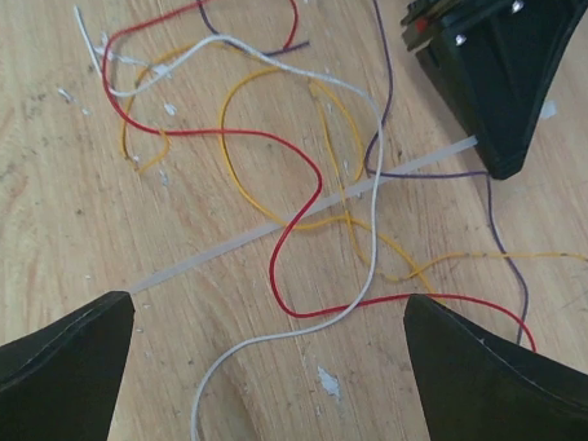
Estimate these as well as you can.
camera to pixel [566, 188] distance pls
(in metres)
I'd estimate 0.352 metres.
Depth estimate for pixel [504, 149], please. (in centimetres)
I'd estimate 25.7 centimetres.
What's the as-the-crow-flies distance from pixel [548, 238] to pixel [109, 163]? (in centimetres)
About 27.0 centimetres, straight-line.
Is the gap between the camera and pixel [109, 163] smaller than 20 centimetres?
nope
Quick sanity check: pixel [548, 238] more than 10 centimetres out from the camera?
yep
